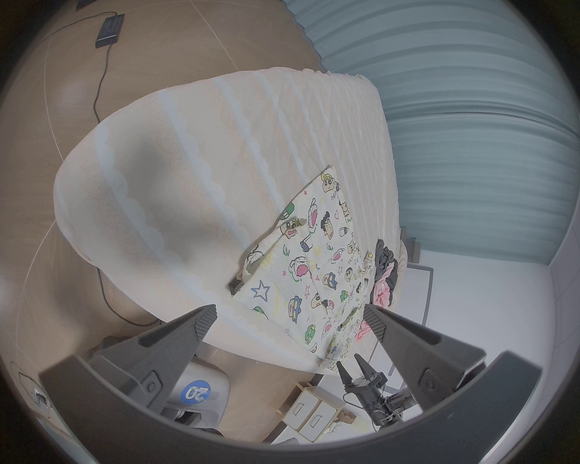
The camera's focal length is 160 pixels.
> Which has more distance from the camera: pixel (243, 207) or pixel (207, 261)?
Pixel (243, 207)
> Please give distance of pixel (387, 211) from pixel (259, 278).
92.2 cm
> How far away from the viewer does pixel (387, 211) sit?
83.3 cm
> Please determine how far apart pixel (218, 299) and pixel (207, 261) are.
4.8 cm
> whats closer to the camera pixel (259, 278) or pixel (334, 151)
Pixel (259, 278)
